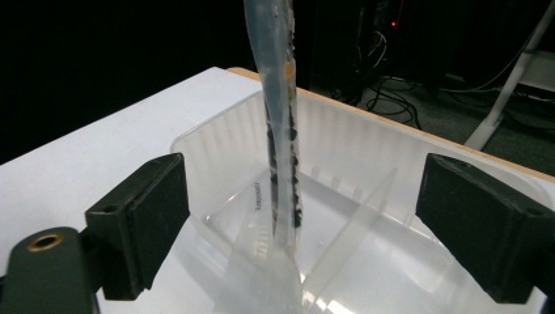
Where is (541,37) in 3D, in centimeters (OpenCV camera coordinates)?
(102.4, -46.3, 109.9)

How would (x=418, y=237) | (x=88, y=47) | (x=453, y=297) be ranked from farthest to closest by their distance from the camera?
(x=88, y=47)
(x=418, y=237)
(x=453, y=297)

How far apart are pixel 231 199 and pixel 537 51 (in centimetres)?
145.4

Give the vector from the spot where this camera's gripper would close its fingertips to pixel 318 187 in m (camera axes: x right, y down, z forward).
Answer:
(0.035, 0.026, 0.187)

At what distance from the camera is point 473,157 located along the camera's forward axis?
0.647ft

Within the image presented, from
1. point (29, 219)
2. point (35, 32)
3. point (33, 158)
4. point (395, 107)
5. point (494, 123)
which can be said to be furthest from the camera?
point (395, 107)

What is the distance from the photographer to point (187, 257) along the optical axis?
251 millimetres

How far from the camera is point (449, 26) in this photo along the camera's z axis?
1.29 m

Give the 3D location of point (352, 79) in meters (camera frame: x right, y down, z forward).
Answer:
(0.419, -0.430, 1.574)

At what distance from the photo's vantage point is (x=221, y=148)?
0.27 m

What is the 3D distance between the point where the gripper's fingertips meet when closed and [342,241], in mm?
104

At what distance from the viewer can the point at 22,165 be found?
0.37m

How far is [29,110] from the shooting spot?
2.716ft

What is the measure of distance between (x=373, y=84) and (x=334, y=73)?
1.132 ft

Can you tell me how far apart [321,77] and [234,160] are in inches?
56.65

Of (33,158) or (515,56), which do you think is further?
(515,56)

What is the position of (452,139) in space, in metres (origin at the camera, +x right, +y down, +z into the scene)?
(0.842, -0.084, 1.359)

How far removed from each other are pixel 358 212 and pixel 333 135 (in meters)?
0.09

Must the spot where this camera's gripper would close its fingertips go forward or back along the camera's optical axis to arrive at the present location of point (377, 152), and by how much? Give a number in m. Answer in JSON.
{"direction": "forward", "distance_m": 0.133}

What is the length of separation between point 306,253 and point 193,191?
114mm

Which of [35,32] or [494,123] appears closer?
[35,32]

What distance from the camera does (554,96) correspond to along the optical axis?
1388mm

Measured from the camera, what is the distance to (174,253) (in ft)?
0.83

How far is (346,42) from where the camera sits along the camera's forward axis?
1.43 m

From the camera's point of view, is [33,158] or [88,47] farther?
[88,47]

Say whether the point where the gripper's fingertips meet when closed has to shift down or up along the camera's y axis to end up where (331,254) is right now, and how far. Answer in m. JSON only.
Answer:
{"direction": "down", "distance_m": 0.058}

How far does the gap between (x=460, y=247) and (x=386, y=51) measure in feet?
6.11
